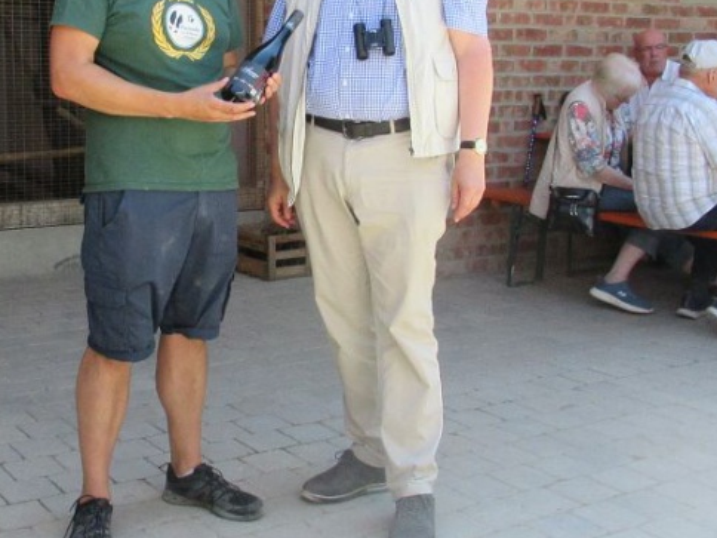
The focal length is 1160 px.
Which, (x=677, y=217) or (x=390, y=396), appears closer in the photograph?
(x=390, y=396)

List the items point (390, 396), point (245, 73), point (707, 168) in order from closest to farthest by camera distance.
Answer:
point (245, 73), point (390, 396), point (707, 168)

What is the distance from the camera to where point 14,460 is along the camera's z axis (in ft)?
12.9

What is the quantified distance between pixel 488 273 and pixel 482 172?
13.4 feet

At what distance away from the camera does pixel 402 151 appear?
3273 mm

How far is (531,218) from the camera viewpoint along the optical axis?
746 cm

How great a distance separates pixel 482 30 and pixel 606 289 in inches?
136

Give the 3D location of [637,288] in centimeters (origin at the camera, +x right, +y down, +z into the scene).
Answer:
(164, 10, 708)

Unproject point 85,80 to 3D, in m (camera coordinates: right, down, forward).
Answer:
(-0.71, -0.49, 2.92)

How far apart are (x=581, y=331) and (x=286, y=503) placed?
2.73m

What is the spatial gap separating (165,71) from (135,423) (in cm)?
168

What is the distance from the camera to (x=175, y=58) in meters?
3.10

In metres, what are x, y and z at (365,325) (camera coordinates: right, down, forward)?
(0.02, 0.17, 3.58)

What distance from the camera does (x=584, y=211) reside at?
6429 millimetres

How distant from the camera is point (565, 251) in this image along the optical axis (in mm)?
7730

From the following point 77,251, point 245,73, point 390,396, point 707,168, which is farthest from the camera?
point 77,251

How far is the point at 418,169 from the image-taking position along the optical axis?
10.8 feet

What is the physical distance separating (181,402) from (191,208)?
0.64 metres

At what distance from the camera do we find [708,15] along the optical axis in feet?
26.6

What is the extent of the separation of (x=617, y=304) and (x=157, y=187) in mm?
3857

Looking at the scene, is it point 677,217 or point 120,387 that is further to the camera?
point 677,217

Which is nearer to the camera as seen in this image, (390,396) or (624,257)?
(390,396)

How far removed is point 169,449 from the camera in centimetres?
397
